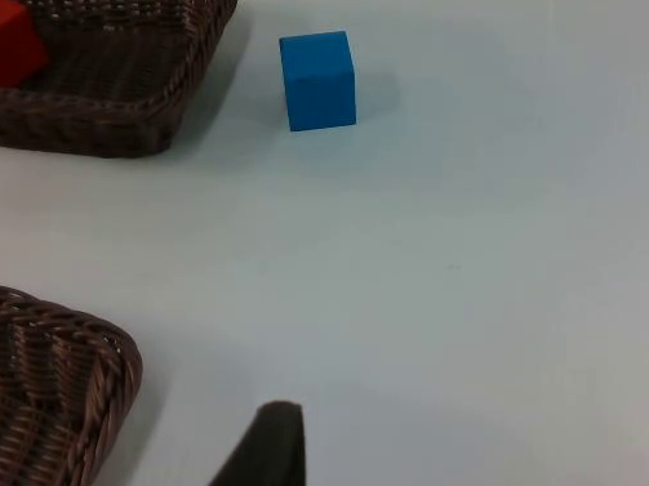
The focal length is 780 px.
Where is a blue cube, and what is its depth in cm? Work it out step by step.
Position in the image: (318, 67)
Endpoints: (314, 35), (324, 126)
Apparent size = √((324 − 314)² + (126 − 35)²) = 92 px
Physical size ≈ 6.6 cm
Distance from the camera = focal length × physical size ÷ apparent size = 780 × 6.6 ÷ 92 = 56.0 cm
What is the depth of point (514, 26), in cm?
65.4
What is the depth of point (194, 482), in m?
0.41
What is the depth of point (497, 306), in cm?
47.2
